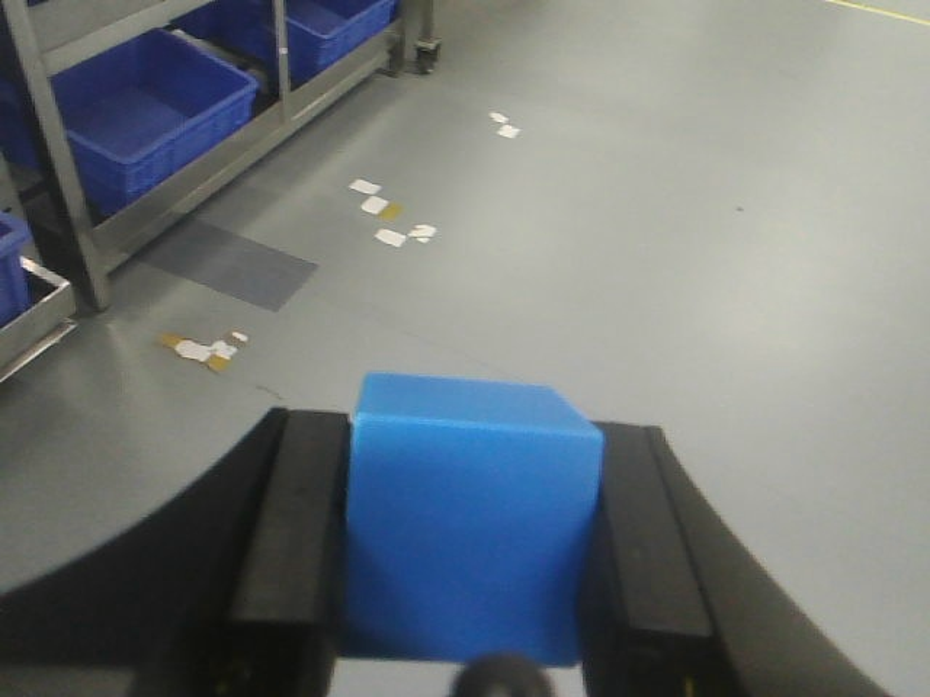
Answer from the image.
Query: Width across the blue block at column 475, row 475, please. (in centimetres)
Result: 3.4 cm.
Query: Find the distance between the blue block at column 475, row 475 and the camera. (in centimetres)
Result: 10.1 cm.
